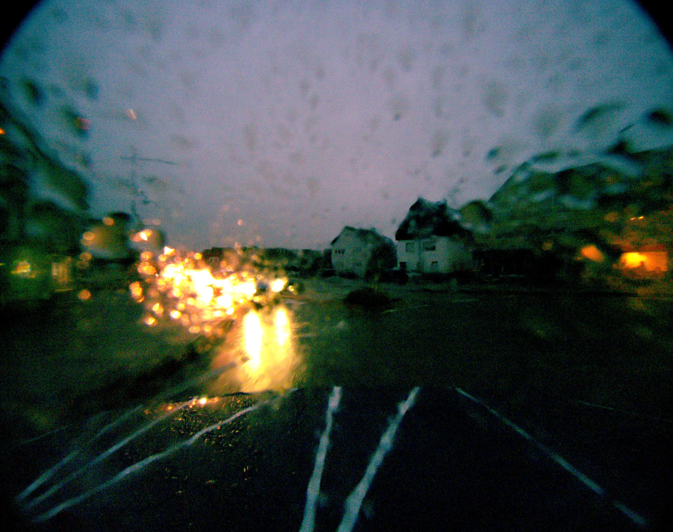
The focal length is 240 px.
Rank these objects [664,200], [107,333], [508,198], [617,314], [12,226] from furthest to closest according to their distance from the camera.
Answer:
1. [508,198]
2. [664,200]
3. [12,226]
4. [617,314]
5. [107,333]

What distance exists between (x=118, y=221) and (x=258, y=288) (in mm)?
49537

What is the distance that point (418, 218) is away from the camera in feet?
121

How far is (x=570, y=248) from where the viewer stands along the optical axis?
23108mm

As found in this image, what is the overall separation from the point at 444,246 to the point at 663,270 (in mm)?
18793

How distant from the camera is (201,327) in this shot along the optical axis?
7.03 m

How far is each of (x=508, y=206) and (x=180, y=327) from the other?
32115 mm

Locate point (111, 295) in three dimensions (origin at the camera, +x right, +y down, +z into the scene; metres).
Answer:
(-15.00, 1.77, 15.67)

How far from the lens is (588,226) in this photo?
21.7 m

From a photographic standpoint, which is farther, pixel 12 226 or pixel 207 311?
pixel 12 226

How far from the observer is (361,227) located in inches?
1689

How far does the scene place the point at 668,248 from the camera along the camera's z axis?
18297 mm

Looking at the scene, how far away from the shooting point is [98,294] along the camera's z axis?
53.8 ft

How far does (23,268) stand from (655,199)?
4303 cm

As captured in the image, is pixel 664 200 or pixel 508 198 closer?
pixel 664 200

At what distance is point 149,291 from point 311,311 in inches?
646

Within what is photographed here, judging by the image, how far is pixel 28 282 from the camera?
1375cm

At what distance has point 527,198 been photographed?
25.2 meters

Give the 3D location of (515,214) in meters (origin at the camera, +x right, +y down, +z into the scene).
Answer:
(19.61, -5.99, 26.05)

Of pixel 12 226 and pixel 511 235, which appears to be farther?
pixel 511 235

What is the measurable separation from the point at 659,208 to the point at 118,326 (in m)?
34.5

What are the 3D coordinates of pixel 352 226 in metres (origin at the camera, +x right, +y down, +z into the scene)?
(3.10, -8.49, 48.16)

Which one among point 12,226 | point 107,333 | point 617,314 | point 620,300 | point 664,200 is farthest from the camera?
point 664,200
